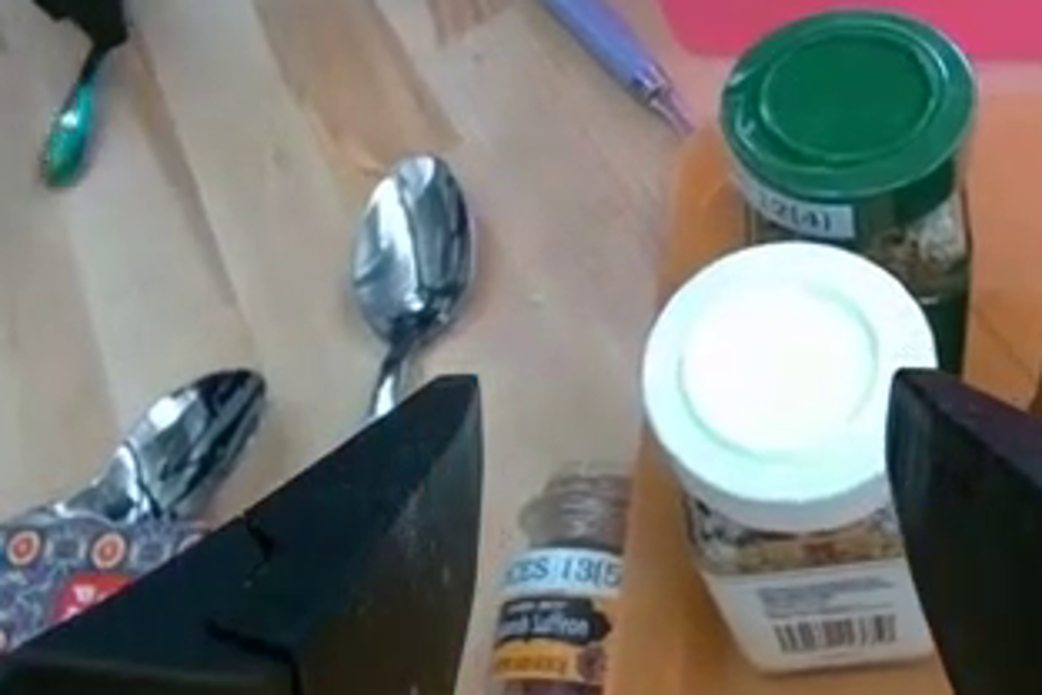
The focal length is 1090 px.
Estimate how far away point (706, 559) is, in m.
0.181
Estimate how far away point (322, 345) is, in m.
0.324
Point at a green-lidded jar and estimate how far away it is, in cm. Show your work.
Location: (853, 85)
Opposite edges: (739, 185), (960, 193)
Span in pixels = √((960 − 739)² + (193 − 185)²) = 221 px
Physical span ≈ 3.8 cm
Depth = focal length × physical span / span in pixels = 1090 × 3.8 / 221 = 18.7 cm
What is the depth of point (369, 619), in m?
0.070
